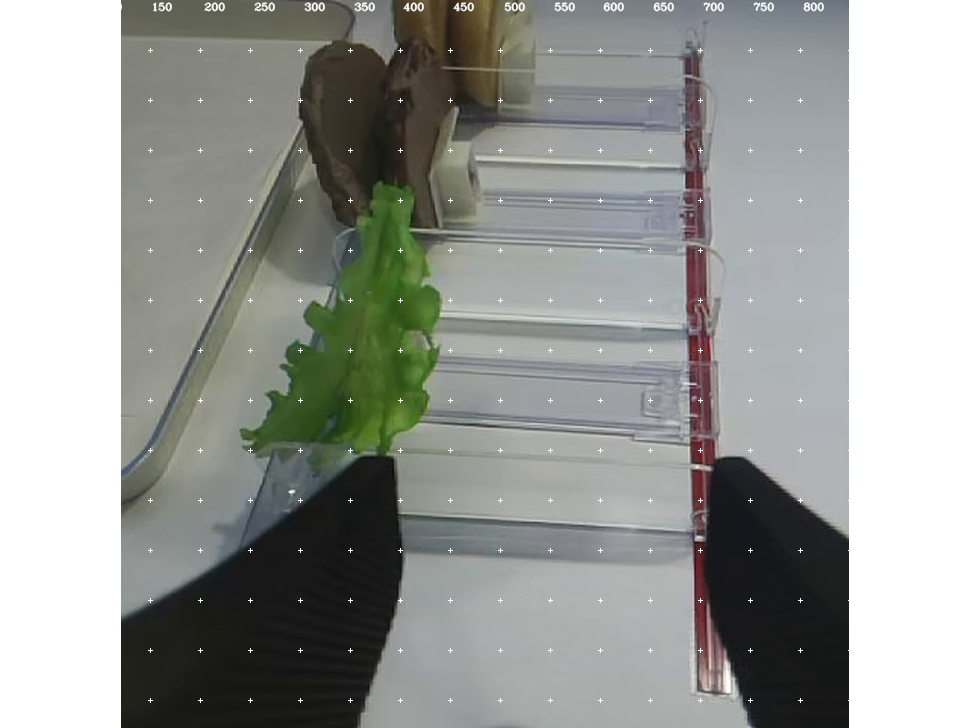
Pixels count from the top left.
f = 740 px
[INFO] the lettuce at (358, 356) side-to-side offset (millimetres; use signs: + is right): -69
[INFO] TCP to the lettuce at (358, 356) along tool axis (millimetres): 140
